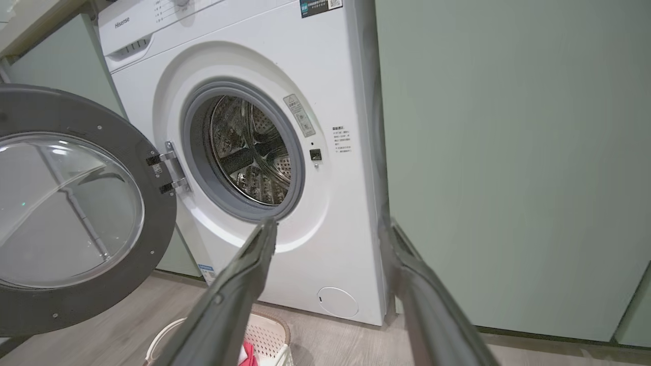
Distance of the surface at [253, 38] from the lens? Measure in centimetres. 42.1 centimetres
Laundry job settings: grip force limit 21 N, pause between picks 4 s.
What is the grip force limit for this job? 21 N
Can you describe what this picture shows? A gripper's two fingers point toward a white front-loading washing machine with its round door open and a basket on the floor in front of it.
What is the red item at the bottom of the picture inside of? The cream basket
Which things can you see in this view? A white washing machine, a cream basket with something red in it, pale green panels, a wood-look floor and two gripper fingers.
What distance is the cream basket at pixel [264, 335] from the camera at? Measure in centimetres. 58.3 centimetres
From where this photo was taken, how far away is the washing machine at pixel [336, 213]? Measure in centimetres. 51.7 centimetres
